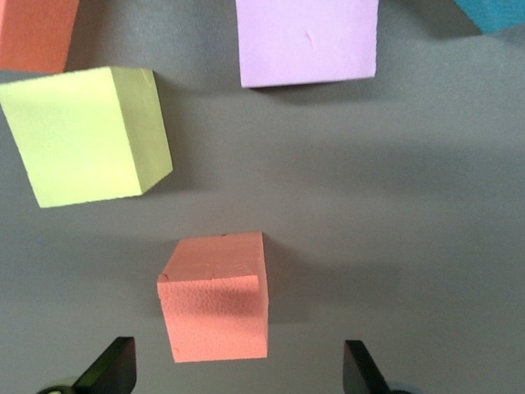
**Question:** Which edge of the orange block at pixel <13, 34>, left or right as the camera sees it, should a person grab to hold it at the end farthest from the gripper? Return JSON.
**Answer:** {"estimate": "left"}

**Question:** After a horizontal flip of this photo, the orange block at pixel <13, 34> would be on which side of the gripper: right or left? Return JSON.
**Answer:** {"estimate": "right"}

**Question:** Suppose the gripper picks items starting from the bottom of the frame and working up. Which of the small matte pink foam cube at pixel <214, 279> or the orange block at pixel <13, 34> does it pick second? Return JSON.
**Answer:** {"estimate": "the orange block"}

